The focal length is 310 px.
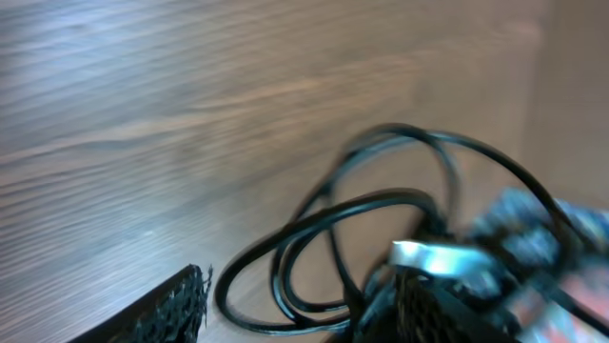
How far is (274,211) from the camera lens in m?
0.31

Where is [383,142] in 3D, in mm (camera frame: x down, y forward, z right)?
(-38, 402, 101)

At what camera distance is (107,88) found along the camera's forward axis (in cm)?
19.1

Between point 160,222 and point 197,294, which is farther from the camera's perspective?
point 160,222

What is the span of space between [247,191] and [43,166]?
5.75 inches

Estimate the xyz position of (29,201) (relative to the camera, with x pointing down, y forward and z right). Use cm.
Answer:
(1.7, 18.1, -16.3)

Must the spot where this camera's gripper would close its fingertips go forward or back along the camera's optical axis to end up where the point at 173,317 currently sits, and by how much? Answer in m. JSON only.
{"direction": "back", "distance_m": 0.020}

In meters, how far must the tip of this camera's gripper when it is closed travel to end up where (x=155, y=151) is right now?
0.17

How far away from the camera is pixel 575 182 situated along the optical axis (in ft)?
2.59

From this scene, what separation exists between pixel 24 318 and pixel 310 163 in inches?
9.75

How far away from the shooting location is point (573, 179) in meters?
0.79

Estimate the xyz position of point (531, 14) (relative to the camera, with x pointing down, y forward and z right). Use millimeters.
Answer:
(-322, 628, 464)

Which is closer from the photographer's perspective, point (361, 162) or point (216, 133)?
point (216, 133)

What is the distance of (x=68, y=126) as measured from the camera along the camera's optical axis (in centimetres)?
18.4

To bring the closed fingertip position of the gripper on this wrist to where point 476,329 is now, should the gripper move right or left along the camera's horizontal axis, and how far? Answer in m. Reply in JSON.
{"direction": "right", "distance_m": 0.034}

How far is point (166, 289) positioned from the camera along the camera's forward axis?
7.5 cm

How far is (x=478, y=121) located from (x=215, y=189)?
0.54 metres

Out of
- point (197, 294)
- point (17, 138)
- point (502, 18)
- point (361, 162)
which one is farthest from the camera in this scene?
point (502, 18)

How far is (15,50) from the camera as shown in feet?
0.53

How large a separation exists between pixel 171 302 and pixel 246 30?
219 mm

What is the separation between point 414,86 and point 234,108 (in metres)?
0.27

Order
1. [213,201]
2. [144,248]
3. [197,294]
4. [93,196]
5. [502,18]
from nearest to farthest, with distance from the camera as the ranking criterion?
[197,294] < [93,196] < [144,248] < [213,201] < [502,18]

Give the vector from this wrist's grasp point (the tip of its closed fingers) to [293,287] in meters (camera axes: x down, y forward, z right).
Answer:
(0.101, 0.267, -0.013)

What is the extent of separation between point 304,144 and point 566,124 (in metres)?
0.79

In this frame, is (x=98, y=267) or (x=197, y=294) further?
(x=98, y=267)

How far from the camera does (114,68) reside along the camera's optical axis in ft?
0.63

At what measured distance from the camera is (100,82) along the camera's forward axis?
18.8 centimetres
